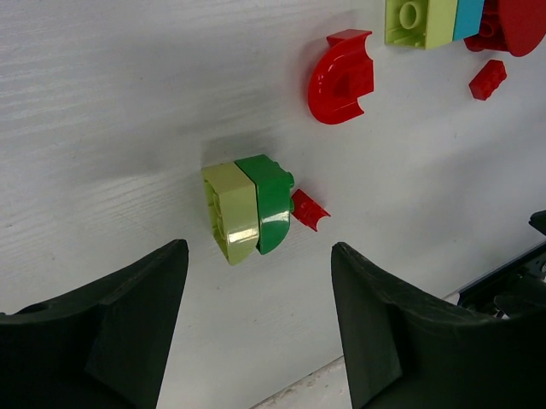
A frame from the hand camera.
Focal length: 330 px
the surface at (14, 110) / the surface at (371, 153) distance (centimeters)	20.2
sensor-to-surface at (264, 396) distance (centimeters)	33.0
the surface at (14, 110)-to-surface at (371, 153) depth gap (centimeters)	9.9
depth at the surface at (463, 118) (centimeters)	25.9
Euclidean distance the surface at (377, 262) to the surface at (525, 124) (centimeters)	18.5
